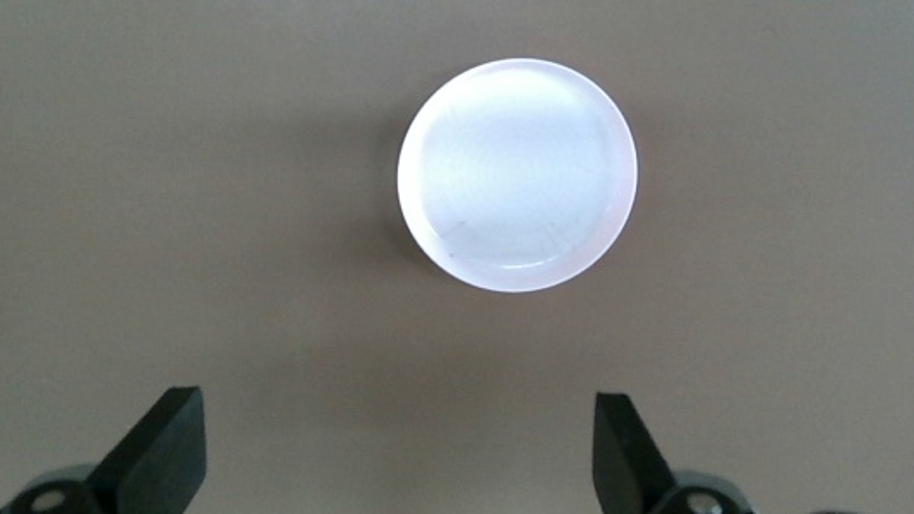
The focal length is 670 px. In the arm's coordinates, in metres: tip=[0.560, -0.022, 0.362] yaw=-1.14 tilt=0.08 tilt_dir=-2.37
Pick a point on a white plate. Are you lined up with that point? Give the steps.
White plate: pixel (518, 165)
Going straight down, the gripper lands at: (416, 155)
Error right in the image ~ 0.080 m
Error up in the image ~ -0.010 m
Image right, in the arm's axes = (cos(yaw), sin(yaw)) = (cos(-1.14), sin(-1.14)) = (0.418, -0.909)
Image up, in the arm's axes = (-sin(yaw), cos(yaw)) = (0.909, 0.418)
Move = error right * image right + error up * image up = 0.080 * (0.418, -0.909) + (-0.010) * (0.909, 0.418) = (0.024, -0.077) m
New position = tip + move = (0.560, -0.022) + (0.024, -0.077) = (0.584, -0.099) m
Distance to move = sqrt(0.024**2 + (-0.077)**2) = 0.081 m
Lined up (within 0.02 m)? 0.081 >= 0.02, so no
